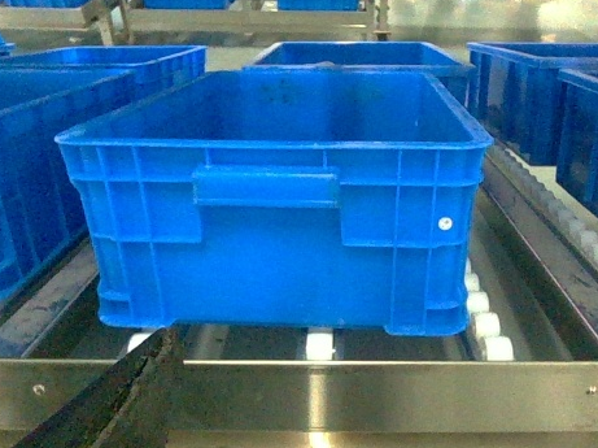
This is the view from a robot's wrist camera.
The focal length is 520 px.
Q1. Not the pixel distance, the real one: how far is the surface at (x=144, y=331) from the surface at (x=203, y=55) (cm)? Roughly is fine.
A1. Somewhere around 83 centimetres.

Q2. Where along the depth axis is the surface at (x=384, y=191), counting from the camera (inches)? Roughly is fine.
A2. Roughly 15 inches.

